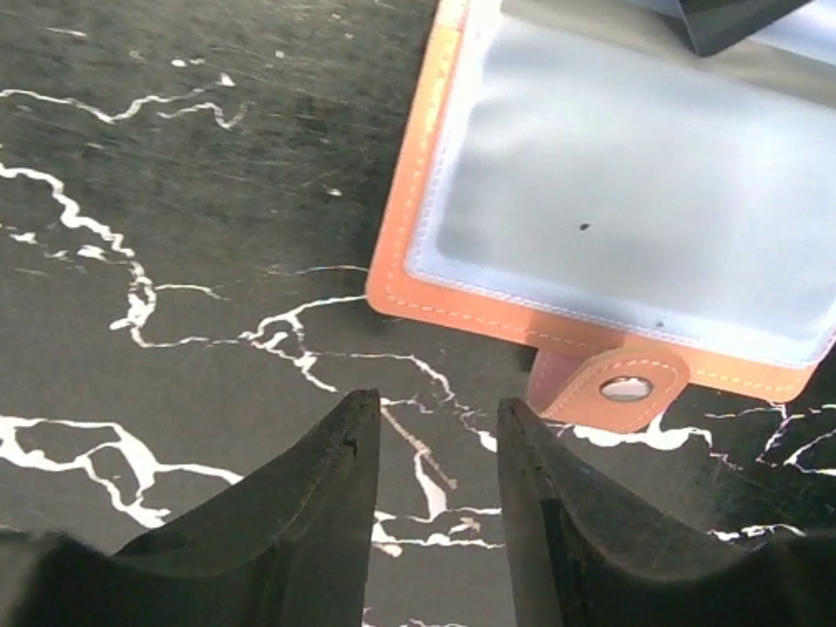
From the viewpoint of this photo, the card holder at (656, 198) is 5.6 in away.
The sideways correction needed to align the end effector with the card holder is 1.7 in to the right.
